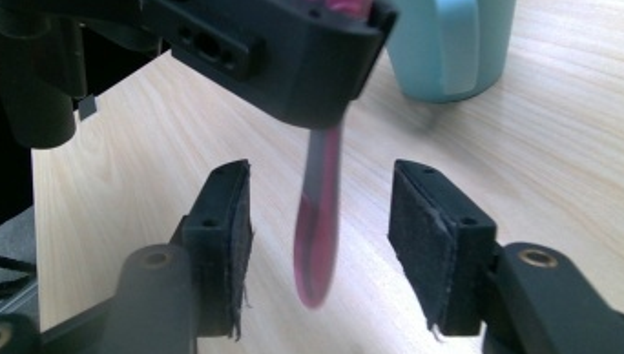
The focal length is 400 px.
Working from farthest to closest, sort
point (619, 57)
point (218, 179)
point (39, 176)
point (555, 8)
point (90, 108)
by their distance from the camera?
point (90, 108) > point (39, 176) > point (555, 8) > point (619, 57) > point (218, 179)

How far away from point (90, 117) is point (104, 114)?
0.020m

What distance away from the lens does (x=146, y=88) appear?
16.32 inches

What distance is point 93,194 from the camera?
319 mm

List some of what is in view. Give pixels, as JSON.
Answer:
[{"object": "toothbrush", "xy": [318, 227]}]

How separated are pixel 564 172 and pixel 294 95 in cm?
18.3

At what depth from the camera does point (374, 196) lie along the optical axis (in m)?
0.231

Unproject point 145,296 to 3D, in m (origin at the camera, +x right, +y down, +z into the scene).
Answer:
(-0.026, 0.018, 0.060)

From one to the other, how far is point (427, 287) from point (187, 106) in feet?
1.062

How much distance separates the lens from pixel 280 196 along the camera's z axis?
0.255 m

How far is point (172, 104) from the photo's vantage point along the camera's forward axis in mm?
373

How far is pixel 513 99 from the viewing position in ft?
0.809

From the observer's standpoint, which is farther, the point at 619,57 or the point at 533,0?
the point at 533,0

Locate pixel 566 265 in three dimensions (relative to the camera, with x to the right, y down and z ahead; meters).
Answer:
(0.042, 0.014, 0.068)

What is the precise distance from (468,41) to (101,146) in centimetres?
32.9

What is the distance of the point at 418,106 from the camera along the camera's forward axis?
26.7cm

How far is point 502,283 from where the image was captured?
0.069 m

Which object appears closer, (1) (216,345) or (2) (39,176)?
(1) (216,345)
